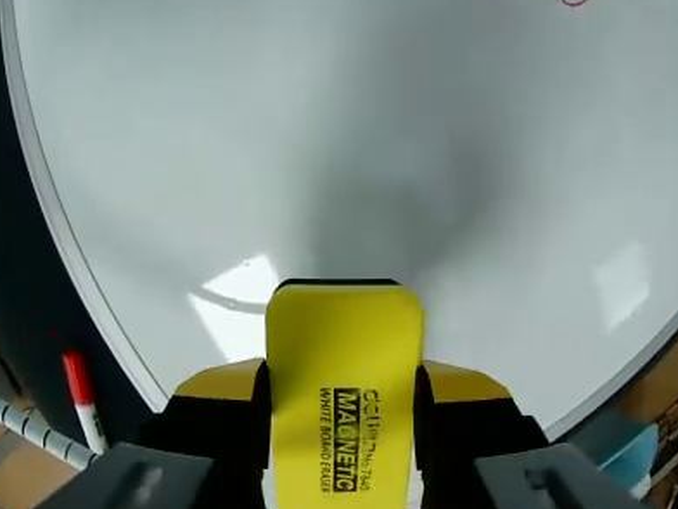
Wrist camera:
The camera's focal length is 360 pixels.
Query: In the actual world, point column 147, row 113 is how far from point column 642, row 284?
Result: roughly 327 mm
Query: Which object lies further away from the lens, point column 642, row 284 or point column 339, row 284?
Result: point column 642, row 284
Query: How far away does point column 398, row 229 sit from the point where this was shot?
Result: roughly 175 mm
Query: Can you tell me which is farther away, point column 625, row 310 or point column 147, row 113?
Result: point column 625, row 310
Query: From where this photo was taken, how far away is point column 357, row 151?
Result: roughly 168 mm
Query: What distance separates point column 545, row 210 from the camera?
Result: roughly 176 mm
